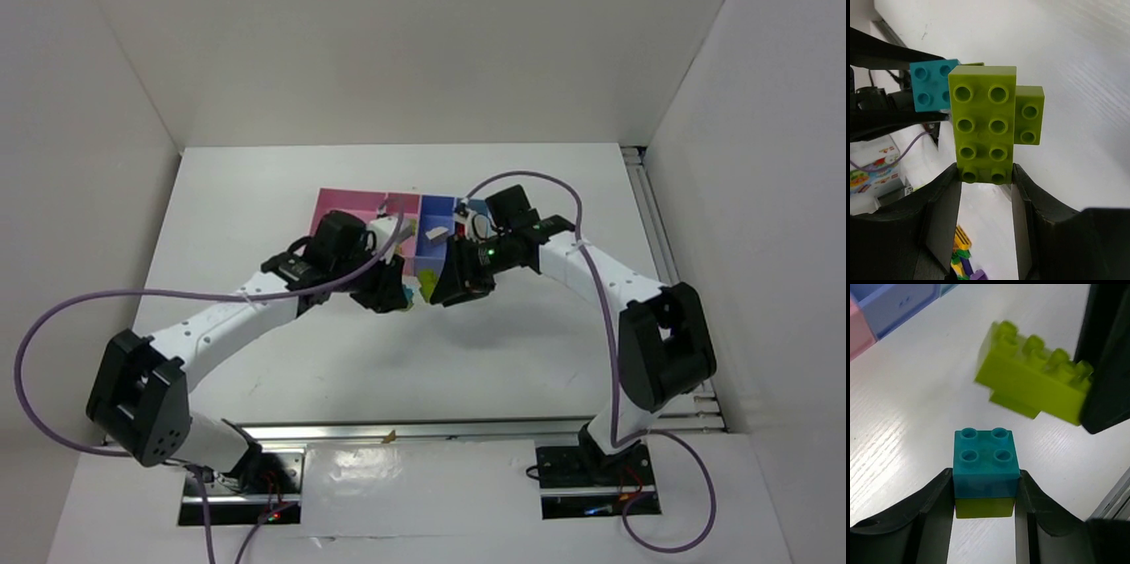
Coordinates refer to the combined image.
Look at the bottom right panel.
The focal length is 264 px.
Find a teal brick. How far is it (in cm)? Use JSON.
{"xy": [986, 459], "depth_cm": 12.9}
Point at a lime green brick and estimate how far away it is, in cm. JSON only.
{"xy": [985, 507], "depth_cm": 14.0}
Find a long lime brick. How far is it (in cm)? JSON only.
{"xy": [1035, 374], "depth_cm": 12.5}
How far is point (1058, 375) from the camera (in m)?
0.13
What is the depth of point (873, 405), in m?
0.25
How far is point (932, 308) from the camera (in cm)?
25.7
